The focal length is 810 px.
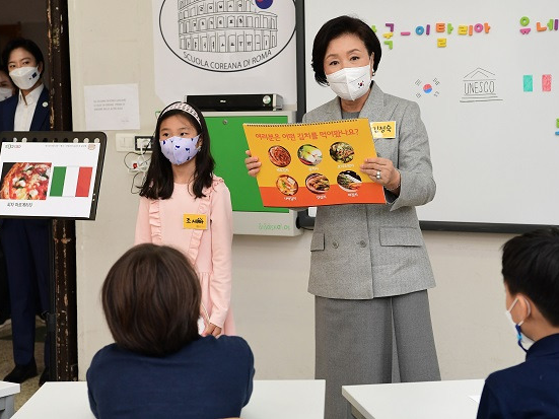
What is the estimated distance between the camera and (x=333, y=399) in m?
2.72

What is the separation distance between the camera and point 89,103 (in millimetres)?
4285

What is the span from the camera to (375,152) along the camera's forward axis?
8.34ft

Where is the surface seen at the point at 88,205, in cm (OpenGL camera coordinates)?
(-78, 2, -327)

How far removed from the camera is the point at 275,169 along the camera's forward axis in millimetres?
2699

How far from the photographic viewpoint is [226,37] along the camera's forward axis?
402cm

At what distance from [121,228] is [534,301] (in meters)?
2.99

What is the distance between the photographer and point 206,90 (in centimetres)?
408

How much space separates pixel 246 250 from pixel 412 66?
1.24m

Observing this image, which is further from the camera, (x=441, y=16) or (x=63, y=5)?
(x=63, y=5)

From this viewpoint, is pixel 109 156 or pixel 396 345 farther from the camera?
pixel 109 156

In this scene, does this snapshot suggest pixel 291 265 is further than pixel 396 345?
Yes

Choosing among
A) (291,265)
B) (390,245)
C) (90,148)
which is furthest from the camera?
(291,265)

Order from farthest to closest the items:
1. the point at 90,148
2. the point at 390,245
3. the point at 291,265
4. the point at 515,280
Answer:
the point at 291,265 → the point at 90,148 → the point at 390,245 → the point at 515,280

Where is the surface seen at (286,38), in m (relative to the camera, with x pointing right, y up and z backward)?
(0.03, 0.83, -3.90)

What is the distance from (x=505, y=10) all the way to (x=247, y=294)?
185cm

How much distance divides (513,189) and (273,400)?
1.96 metres

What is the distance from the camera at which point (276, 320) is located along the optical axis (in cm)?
411

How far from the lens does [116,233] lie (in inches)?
170

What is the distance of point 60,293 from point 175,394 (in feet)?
9.66

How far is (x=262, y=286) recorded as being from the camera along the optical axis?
411 centimetres

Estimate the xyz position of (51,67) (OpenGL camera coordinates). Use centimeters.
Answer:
(-123, 76, -432)

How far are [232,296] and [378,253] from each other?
1635mm
